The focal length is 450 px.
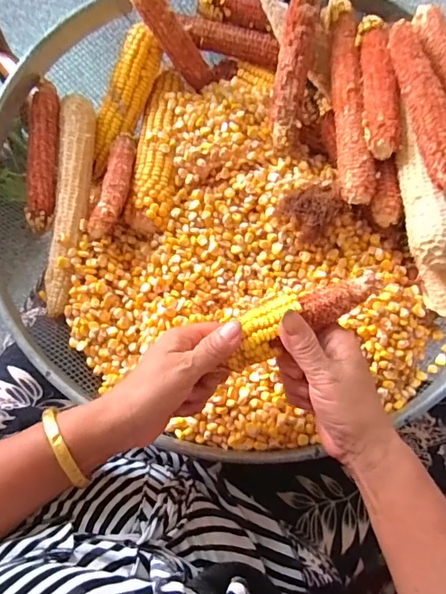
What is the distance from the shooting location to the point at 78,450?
28.9 centimetres

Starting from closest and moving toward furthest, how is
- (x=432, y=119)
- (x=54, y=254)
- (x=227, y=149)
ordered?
(x=432, y=119)
(x=54, y=254)
(x=227, y=149)

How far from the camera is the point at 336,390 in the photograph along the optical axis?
30.9 centimetres

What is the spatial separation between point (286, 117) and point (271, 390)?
27.0 cm

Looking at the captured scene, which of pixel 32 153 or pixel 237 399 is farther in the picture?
pixel 32 153

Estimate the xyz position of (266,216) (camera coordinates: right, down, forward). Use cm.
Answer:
(4.2, -7.9, 46.8)

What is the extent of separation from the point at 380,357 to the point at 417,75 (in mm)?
243

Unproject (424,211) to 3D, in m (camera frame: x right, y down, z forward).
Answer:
(0.169, -0.070, 0.400)

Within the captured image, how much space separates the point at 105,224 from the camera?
0.45 m

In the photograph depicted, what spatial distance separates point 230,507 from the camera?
0.37m

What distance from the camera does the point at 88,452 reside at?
294mm

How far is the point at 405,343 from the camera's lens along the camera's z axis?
0.42m

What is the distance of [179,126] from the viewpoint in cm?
49.5

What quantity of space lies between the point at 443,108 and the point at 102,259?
329 millimetres

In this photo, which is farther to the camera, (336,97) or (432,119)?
(336,97)

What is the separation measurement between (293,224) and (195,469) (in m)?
0.26

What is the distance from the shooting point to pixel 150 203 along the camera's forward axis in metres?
0.46

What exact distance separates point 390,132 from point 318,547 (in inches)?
14.56

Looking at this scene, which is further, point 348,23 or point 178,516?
point 348,23

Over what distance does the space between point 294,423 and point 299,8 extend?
395 mm

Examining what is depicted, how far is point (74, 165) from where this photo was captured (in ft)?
1.52

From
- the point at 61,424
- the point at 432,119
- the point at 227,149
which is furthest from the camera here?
the point at 227,149

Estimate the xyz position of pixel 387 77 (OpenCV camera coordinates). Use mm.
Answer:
(148, -197, 440)
